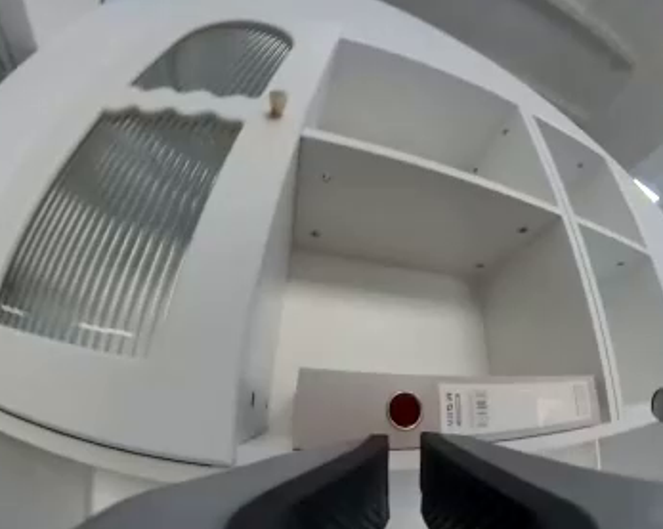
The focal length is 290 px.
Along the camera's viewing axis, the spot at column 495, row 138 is 0.58m out.
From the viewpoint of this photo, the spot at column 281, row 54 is 0.41m away.
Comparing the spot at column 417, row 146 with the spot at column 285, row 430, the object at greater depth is the spot at column 417, row 146.
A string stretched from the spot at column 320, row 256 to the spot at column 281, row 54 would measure 0.34m.
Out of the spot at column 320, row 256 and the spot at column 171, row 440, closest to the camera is the spot at column 171, row 440.
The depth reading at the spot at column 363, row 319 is 0.49m.
